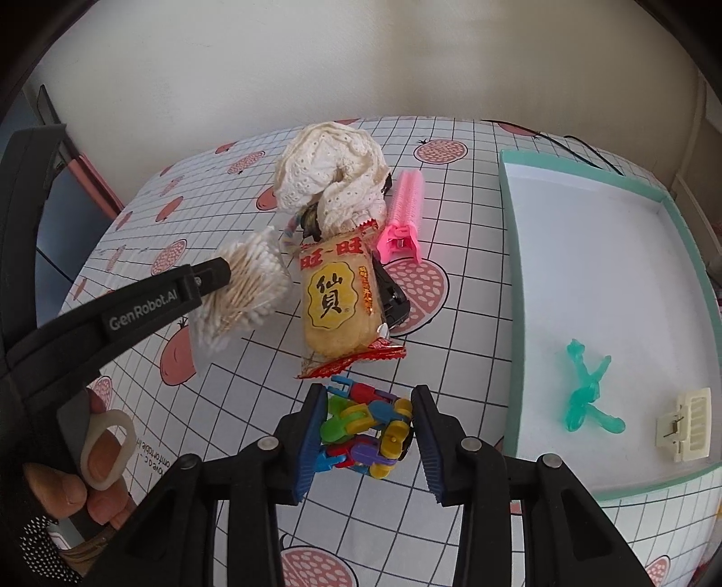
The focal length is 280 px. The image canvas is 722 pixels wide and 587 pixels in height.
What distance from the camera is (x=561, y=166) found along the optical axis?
20.3 cm

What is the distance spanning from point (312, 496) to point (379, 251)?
0.172 meters

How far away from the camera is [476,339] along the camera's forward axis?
0.555ft

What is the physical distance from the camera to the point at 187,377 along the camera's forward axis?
0.662ft

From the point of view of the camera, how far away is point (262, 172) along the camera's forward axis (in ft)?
1.148

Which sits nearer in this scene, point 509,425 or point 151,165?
point 509,425

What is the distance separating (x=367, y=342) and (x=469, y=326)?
8.1 cm

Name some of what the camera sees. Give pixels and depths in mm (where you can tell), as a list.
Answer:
- mint-edged shallow white tray [579,282]: 166 mm
- pink ridged hair clip [404,211]: 205 mm
- crumpled cream lace cloth [332,175]
- small cream clip [686,422]

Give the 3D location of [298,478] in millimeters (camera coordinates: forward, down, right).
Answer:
(66, 44, -19)

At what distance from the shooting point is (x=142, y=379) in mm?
214

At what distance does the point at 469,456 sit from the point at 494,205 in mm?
231

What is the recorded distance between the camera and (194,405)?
0.187m

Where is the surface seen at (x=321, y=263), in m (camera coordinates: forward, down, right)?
(0.156, -0.032, -0.026)

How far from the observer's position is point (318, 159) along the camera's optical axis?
0.505 ft

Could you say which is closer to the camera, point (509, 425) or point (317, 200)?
point (509, 425)

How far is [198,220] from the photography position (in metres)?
0.329

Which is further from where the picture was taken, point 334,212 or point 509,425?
point 334,212

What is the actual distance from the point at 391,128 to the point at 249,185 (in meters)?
0.223
